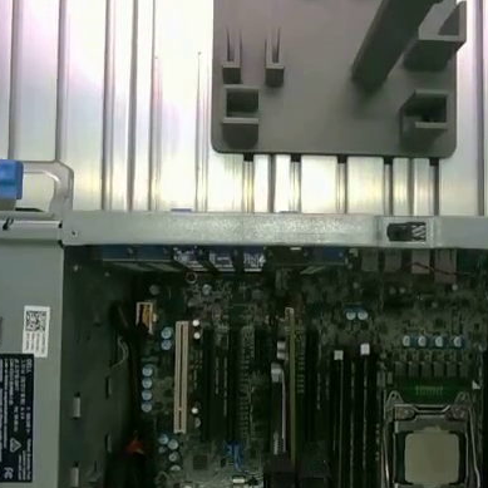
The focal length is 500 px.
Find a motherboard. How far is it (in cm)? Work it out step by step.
Position in the image: (340, 355)
Edges: (138, 386), (481, 383)
Size in pixels = √((481 - 138)² + (386 - 383)²) = 343 px
Actual size ≈ 27.3 cm
Distance = focal length · actual size / size in pixels = 500 · 27.3 / 343 = 39.8 cm
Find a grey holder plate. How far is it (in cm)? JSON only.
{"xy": [306, 48], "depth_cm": 41.8}
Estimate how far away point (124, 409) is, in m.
0.377
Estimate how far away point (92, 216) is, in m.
0.245
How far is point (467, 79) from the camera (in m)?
0.429
